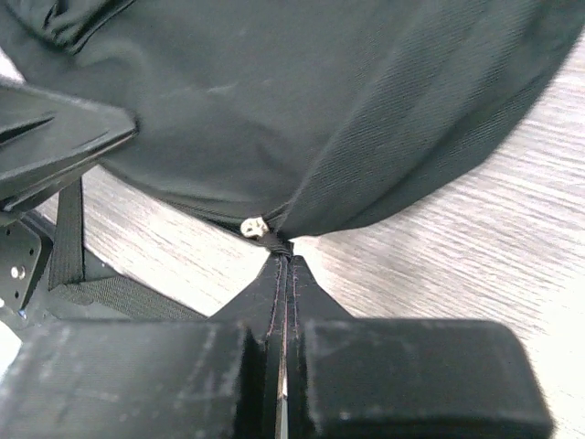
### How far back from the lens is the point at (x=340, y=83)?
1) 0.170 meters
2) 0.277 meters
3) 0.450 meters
1

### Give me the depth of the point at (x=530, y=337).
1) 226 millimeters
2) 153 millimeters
2

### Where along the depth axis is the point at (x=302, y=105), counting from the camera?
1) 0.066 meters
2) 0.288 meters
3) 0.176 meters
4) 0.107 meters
3

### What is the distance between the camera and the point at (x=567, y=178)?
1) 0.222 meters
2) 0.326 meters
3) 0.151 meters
3

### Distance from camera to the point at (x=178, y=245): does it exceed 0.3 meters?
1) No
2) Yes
1

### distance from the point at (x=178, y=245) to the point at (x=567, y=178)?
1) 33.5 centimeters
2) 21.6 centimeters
2

